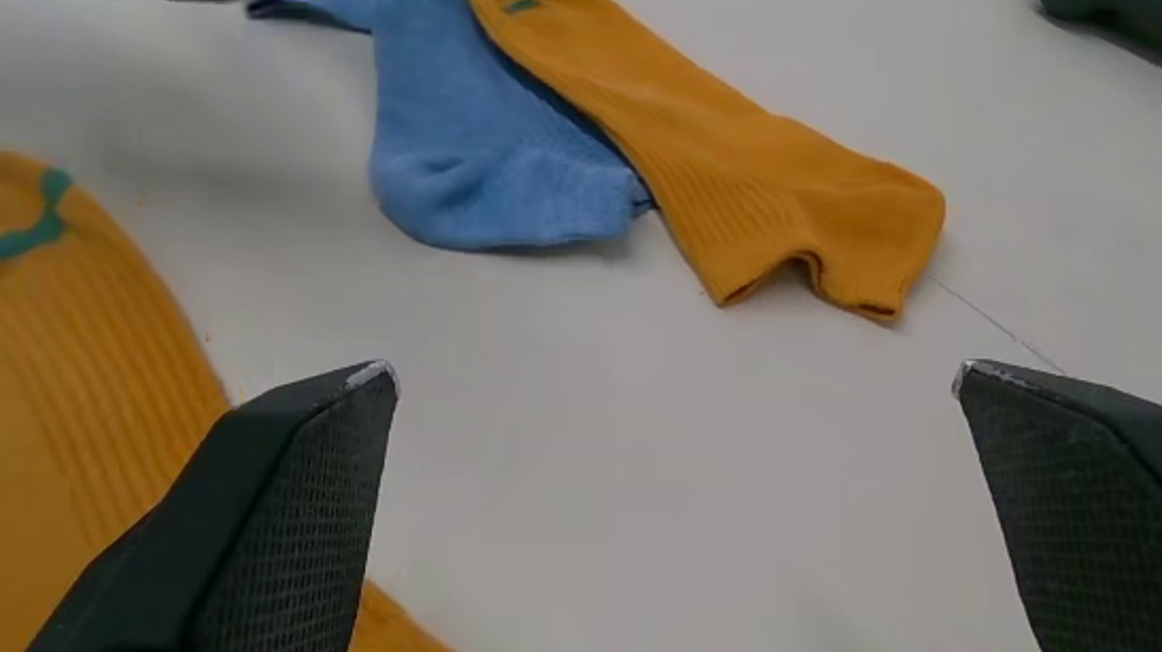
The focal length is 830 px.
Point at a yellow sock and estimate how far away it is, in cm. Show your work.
Pixel: (757, 192)
Edge pixels: (508, 55), (906, 292)
Size in pixels = √((906 - 508)² + (292 - 55)²) = 463 px
Real size ≈ 15.3 cm
Depth = focal length · real size / size in pixels = 830 · 15.3 / 463 = 27.4 cm
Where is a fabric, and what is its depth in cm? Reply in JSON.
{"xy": [483, 160], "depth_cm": 25.0}
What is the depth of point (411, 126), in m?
0.26
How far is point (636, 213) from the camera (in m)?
0.25
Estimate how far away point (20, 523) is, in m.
0.15
